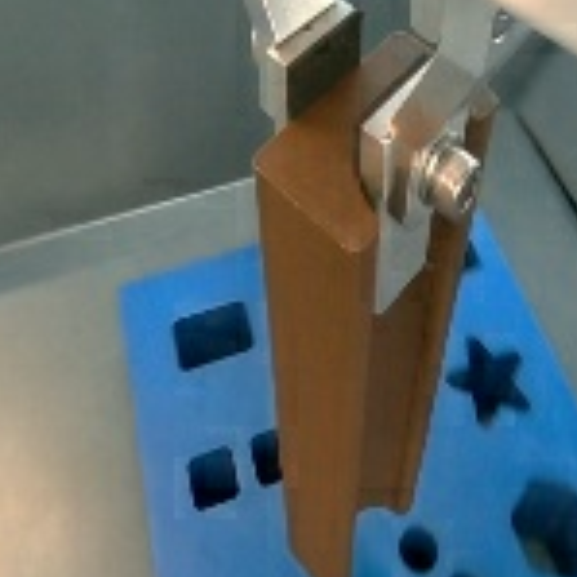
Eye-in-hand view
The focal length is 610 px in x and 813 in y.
<question>how far away is the spot at pixel [44, 408] from the camera in this shot
Use cm. Number only.</question>
<answer>38</answer>
<question>how far away is the spot at pixel [315, 358] from the camera in this shot
Use cm. Number only.</question>
<answer>14</answer>
<question>how far away is the spot at pixel [559, 516] from the camera in this shot
Use cm. Number only.</question>
<answer>30</answer>
<question>how far away is the spot at pixel [1, 133] from the camera in this shot
Use cm. Number only.</question>
<answer>42</answer>
<question>how far away is the spot at pixel [83, 532] from the camera in this shot
Use cm. Number only.</question>
<answer>34</answer>
<question>how far away is the spot at pixel [152, 75] from the camera in this shot
Use cm. Number only.</question>
<answer>43</answer>
<question>Tell me the distance between the spot at pixel [462, 412] and the spot at pixel [83, 532]. Use cm. Number only.</question>
<answer>22</answer>
